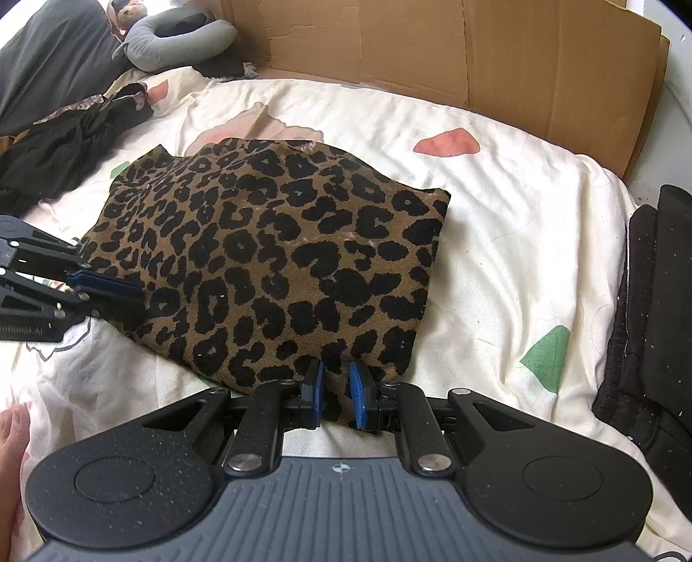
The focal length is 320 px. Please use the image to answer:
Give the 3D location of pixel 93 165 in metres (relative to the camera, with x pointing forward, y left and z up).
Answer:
(0.399, 0.432, 0.223)

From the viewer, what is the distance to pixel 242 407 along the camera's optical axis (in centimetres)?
8.1

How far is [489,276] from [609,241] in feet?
0.398

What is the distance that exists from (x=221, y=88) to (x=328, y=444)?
61.2 centimetres

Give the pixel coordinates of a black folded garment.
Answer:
(652,311)

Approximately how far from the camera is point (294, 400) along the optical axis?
92 mm

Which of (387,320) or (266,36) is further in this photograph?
(266,36)

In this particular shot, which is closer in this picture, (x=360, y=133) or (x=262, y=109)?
(x=360, y=133)

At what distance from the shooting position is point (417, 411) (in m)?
0.078

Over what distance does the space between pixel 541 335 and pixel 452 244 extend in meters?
0.092

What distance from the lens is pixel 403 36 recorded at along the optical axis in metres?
0.348

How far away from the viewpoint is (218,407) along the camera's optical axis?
7.5 cm

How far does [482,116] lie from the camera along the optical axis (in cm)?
33.7

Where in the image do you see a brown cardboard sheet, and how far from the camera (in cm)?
(475, 52), 28.9 cm

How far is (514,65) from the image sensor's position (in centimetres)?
26.5

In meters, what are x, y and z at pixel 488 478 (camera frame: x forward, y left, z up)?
(0.050, -0.027, -0.035)

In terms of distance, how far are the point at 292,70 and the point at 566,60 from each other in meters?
0.570

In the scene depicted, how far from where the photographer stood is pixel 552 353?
15.9 cm

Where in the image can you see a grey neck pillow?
[177, 34]

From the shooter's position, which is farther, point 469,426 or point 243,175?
point 243,175
